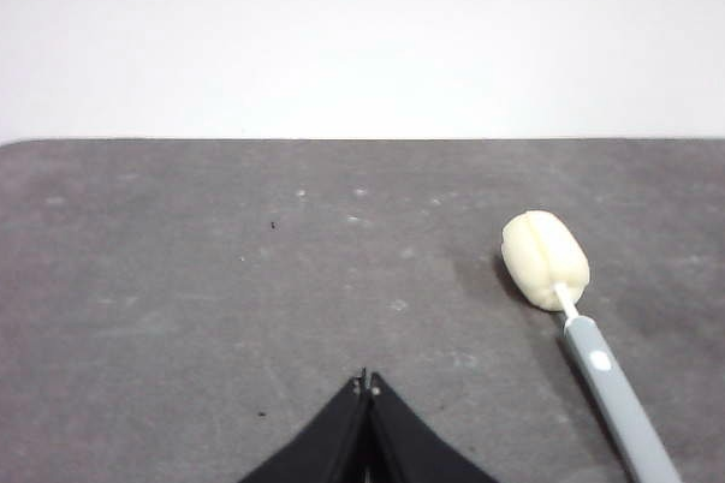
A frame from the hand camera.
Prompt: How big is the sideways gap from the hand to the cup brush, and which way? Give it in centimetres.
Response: right by 12.8

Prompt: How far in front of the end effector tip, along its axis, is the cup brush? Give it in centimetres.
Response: 19.0

